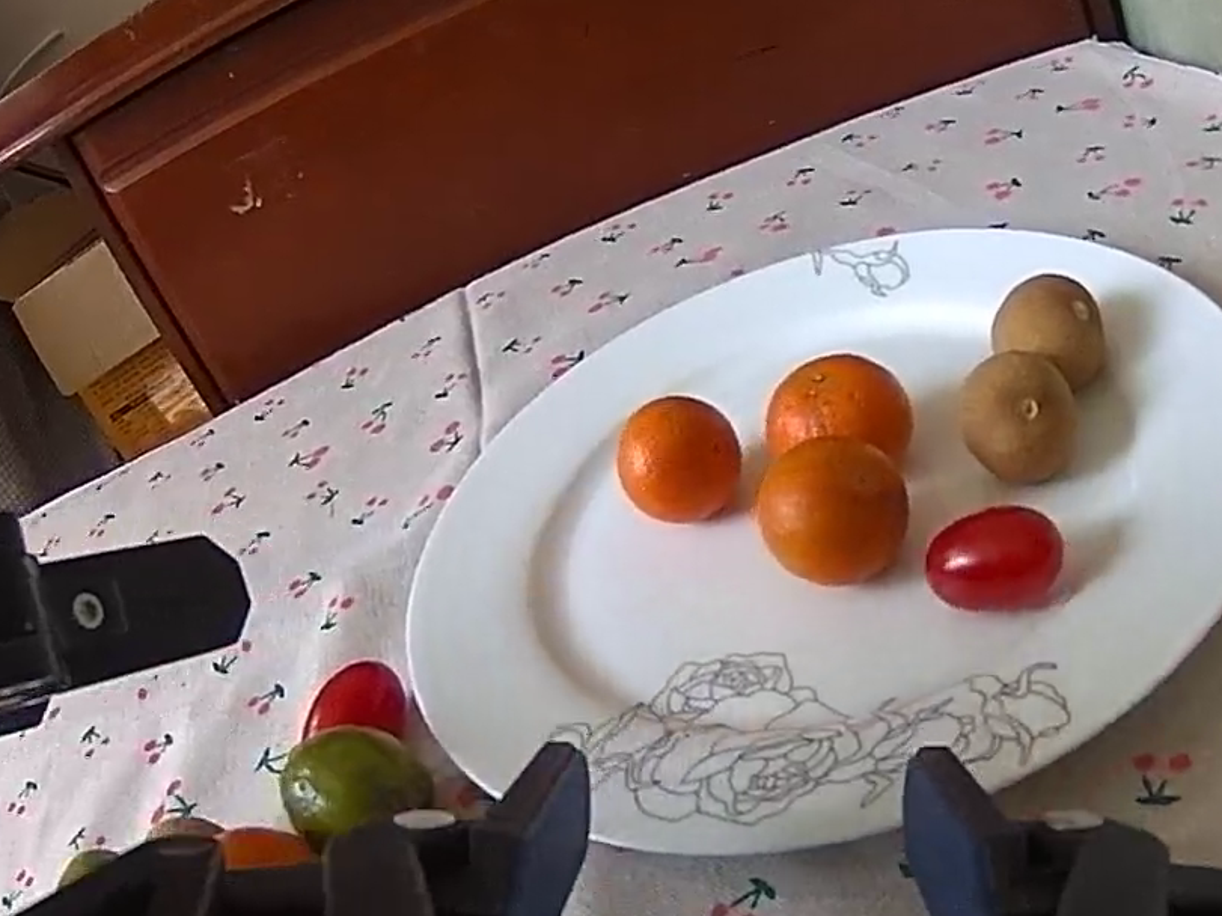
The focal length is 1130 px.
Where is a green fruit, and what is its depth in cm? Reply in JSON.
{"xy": [348, 775], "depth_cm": 21.0}
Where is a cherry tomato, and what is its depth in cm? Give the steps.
Pixel: (1001, 558)
Endpoints: (925, 557), (1063, 557)
Size in the image = 1063 − 925 = 138 px
True size ≈ 2.6 cm
Depth = focal length × true size / size in the image = 1130 × 2.6 / 138 = 21.3 cm
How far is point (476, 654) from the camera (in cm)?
24.5
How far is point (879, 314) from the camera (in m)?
0.31
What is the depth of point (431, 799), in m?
0.23
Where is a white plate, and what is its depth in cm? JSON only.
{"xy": [742, 707], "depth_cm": 21.6}
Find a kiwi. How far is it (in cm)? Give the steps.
Pixel: (1019, 415)
Endpoints: (1017, 351), (1017, 484)
Size in the image = 484 − 351 = 133 px
True size ≈ 2.8 cm
Depth = focal length × true size / size in the image = 1130 × 2.8 / 133 = 23.8 cm
